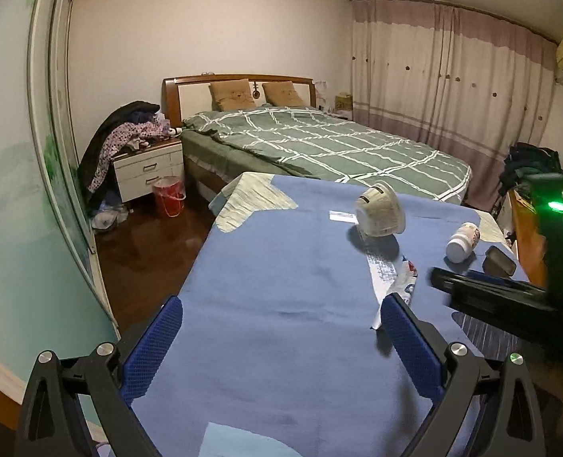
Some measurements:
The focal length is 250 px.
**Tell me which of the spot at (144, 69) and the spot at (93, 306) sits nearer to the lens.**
spot at (93, 306)

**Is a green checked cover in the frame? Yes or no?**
yes

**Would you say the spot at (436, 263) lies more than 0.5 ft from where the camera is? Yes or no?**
yes

